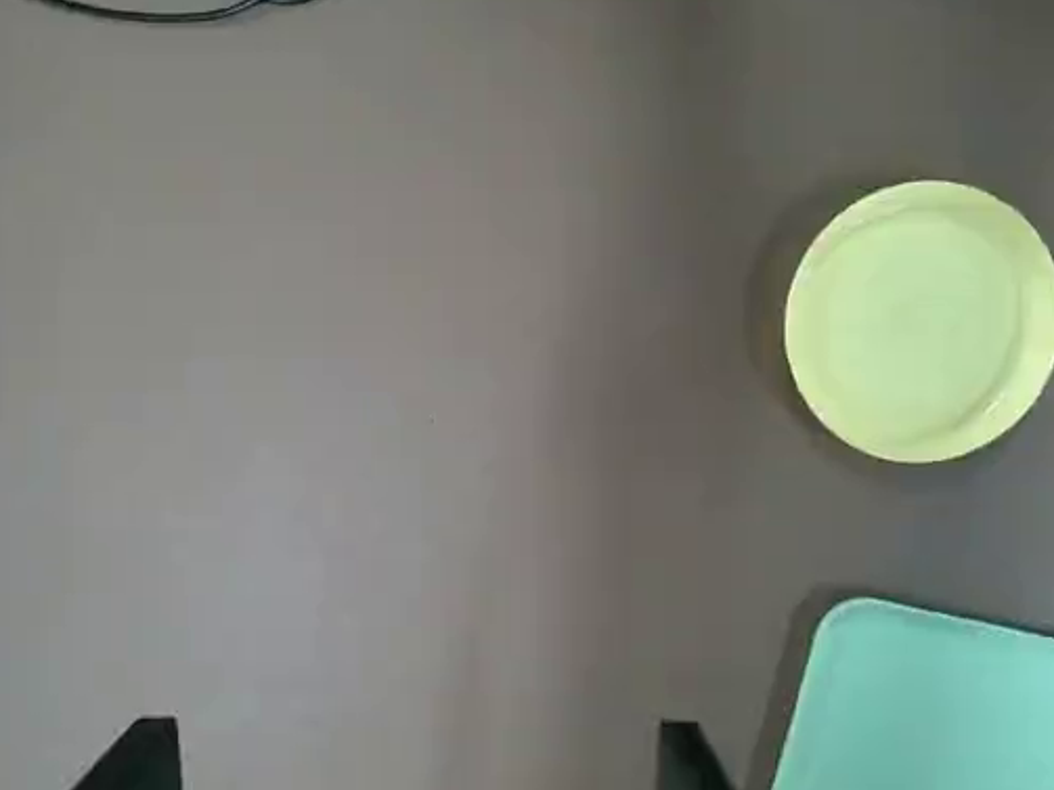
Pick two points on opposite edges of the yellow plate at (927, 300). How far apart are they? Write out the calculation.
True span ≈ 18.5 cm
Opposite edges: (924, 183), (924, 462)
Span in pixels = 462 − 183 = 279 px
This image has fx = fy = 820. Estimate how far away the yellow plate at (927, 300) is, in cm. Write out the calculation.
Depth = focal length × true span ÷ span in pixels = 820 × 18.5 ÷ 279 = 54.4 cm
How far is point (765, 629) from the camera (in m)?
0.575
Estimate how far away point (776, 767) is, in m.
0.582
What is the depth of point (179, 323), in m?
0.559
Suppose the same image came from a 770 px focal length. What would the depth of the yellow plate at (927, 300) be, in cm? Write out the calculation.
Depth = focal length × true span ÷ span in pixels = 770 × 18.5 ÷ 279 = 51.1 cm
